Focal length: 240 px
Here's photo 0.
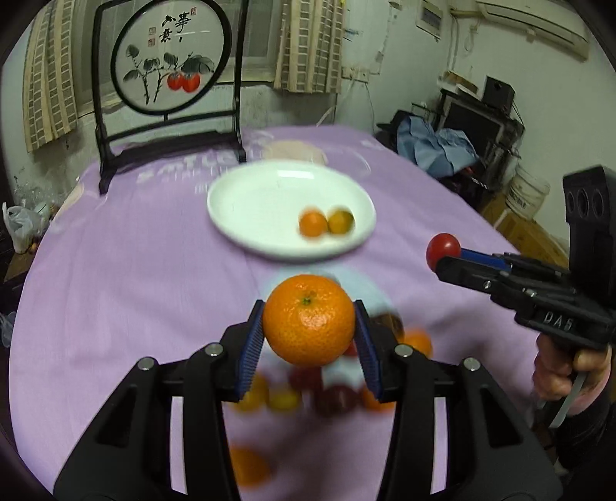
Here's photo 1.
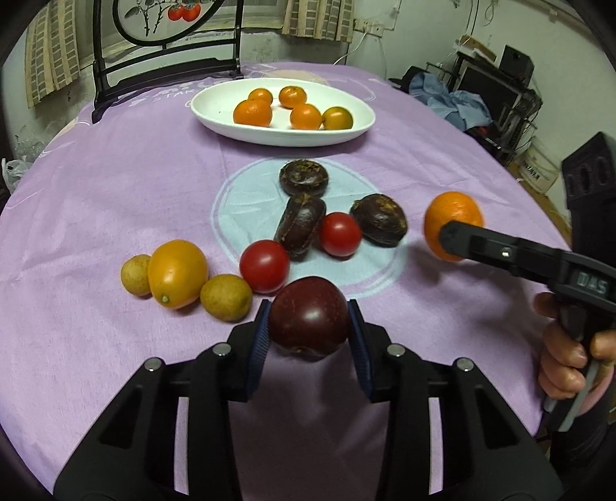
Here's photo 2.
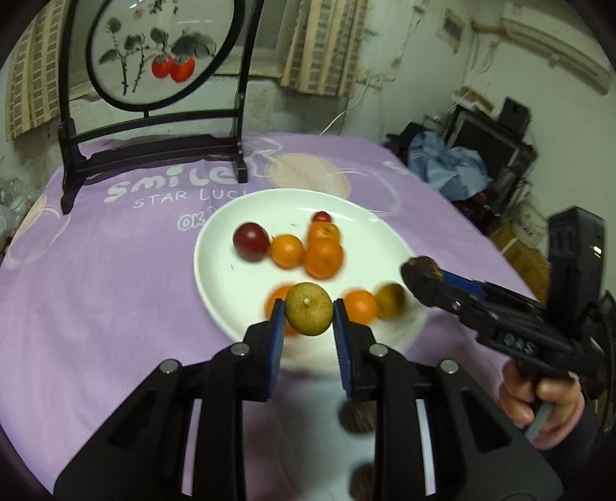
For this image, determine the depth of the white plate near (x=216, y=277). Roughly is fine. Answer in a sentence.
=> Seen from the camera, the white plate near (x=216, y=277) lies at a depth of 22cm.
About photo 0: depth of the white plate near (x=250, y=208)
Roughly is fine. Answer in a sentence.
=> As far as I can tell, the white plate near (x=250, y=208) is 36cm from the camera.
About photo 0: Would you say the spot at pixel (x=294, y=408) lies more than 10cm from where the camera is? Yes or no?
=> Yes.
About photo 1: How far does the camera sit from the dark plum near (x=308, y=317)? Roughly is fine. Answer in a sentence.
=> As far as I can tell, the dark plum near (x=308, y=317) is 10cm from the camera.
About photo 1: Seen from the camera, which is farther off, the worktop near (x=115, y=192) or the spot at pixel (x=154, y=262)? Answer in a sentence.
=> Comparing the spot at pixel (x=154, y=262) and the worktop near (x=115, y=192), the more distant object is the worktop near (x=115, y=192).
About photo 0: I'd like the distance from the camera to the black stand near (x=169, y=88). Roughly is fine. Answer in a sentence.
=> Along the camera's viewing axis, the black stand near (x=169, y=88) is 36cm out.
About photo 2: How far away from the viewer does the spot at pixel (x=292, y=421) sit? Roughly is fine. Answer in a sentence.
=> Along the camera's viewing axis, the spot at pixel (x=292, y=421) is 15cm out.
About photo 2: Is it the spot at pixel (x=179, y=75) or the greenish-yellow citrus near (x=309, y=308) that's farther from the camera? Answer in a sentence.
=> Of the pair the spot at pixel (x=179, y=75) and the greenish-yellow citrus near (x=309, y=308), the one farther out is the spot at pixel (x=179, y=75).
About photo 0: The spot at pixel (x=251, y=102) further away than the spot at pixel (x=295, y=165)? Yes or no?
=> Yes.
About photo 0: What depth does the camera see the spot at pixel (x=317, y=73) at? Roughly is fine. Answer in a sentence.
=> The spot at pixel (x=317, y=73) has a depth from the camera of 87cm.
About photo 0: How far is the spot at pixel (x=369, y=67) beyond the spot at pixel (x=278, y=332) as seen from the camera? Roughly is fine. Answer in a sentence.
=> How much farther the spot at pixel (x=369, y=67) is than the spot at pixel (x=278, y=332) from the camera: 98cm.
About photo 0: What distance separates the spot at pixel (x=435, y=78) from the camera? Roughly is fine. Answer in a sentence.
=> The camera is separated from the spot at pixel (x=435, y=78) by 119cm.
